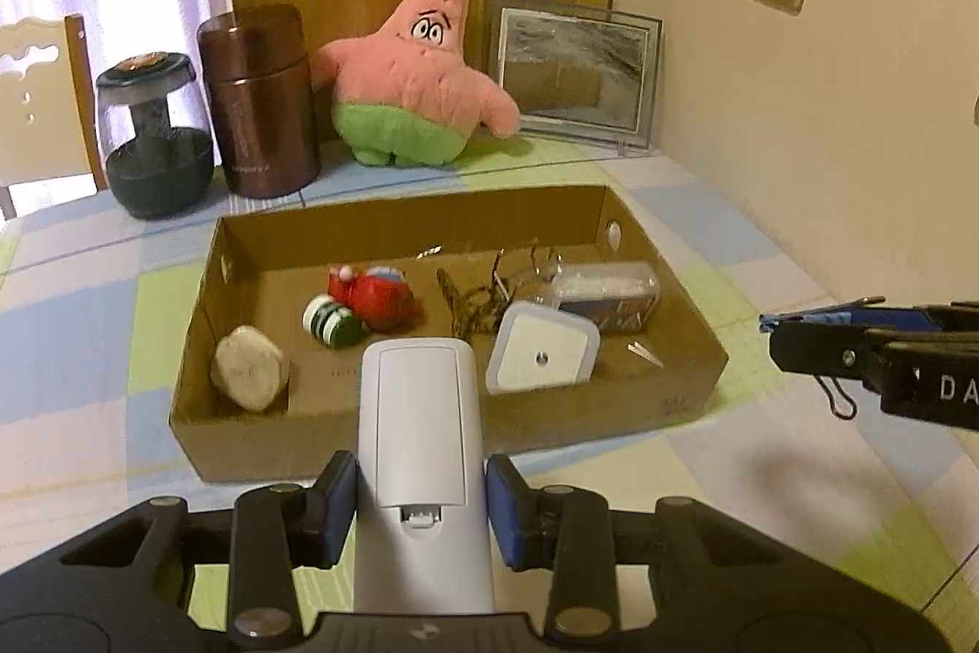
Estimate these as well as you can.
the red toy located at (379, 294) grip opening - 0.062 m
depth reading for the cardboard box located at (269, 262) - 0.454 m
